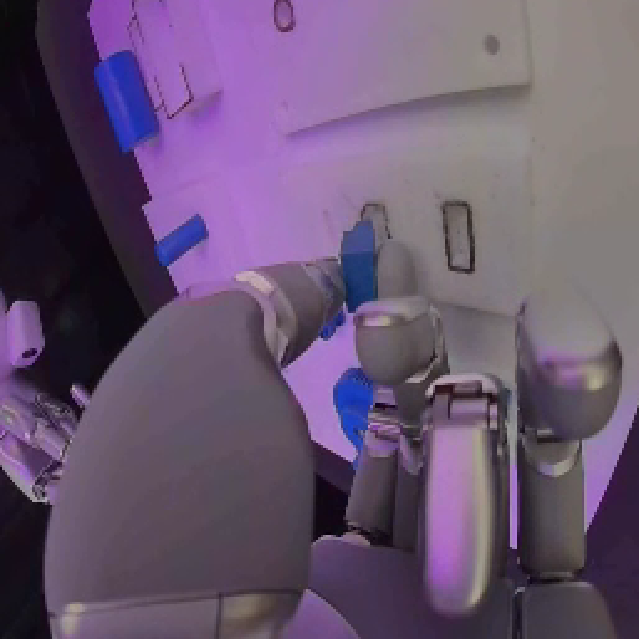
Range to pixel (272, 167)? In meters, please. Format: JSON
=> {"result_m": 0.176}
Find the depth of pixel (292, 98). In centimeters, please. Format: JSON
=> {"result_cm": 13.7}
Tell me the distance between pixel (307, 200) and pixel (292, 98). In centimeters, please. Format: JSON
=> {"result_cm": 4.1}
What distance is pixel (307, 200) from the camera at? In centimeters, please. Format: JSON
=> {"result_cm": 16.4}
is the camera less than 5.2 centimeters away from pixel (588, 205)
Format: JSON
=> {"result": false}
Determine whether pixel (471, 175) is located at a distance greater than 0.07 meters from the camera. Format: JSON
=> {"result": true}
